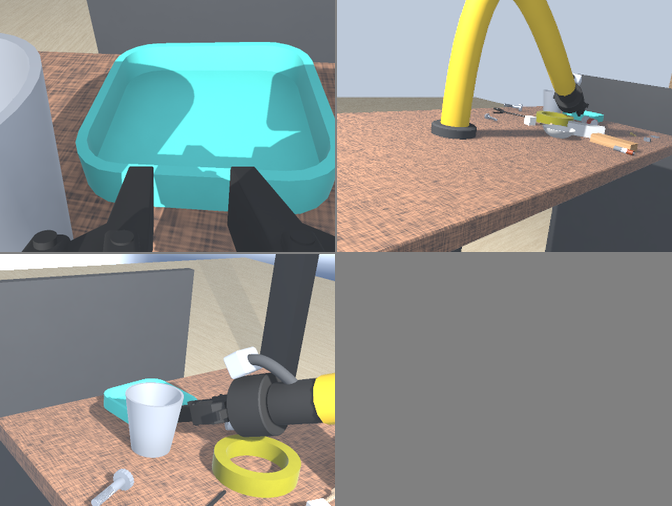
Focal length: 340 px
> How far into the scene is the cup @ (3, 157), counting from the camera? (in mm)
About 71 millimetres
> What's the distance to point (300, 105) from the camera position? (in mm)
About 185 millimetres
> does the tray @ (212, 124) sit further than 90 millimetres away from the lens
Yes
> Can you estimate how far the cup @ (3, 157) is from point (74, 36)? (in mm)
About 2173 millimetres
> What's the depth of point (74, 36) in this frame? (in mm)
About 2098 millimetres
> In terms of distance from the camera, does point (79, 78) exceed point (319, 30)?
No
